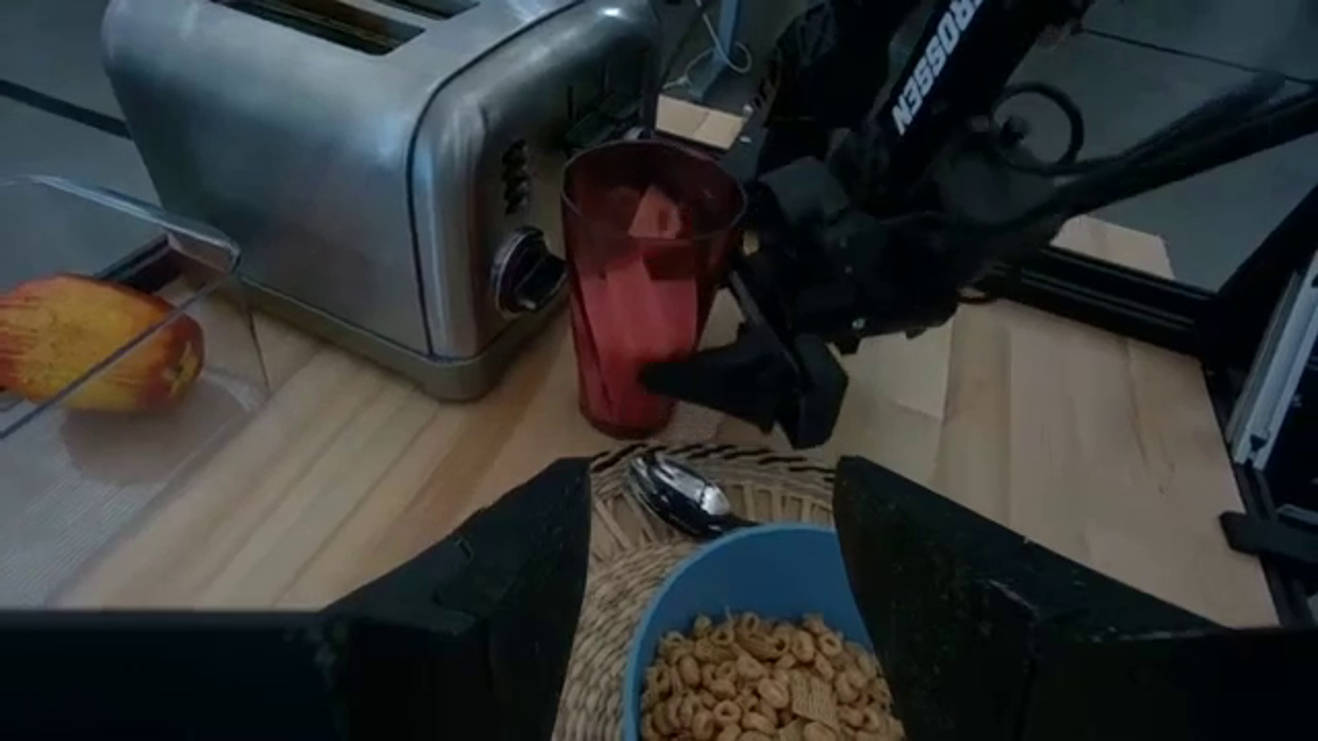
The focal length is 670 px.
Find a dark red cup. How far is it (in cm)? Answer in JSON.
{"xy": [651, 196], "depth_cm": 35.3}
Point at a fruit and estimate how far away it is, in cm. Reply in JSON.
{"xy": [71, 318], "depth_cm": 32.9}
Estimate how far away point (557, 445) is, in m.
0.399
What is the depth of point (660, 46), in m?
0.466
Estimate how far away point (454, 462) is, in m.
0.382
